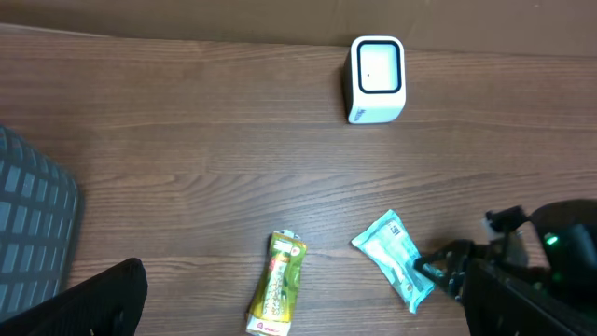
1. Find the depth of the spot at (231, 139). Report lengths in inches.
19.6
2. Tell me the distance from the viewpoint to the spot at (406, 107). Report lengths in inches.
21.9
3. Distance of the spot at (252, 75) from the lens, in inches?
21.2
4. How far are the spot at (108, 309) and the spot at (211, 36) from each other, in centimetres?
56.1
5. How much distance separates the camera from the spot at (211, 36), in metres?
0.546
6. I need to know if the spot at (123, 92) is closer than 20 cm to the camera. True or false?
false
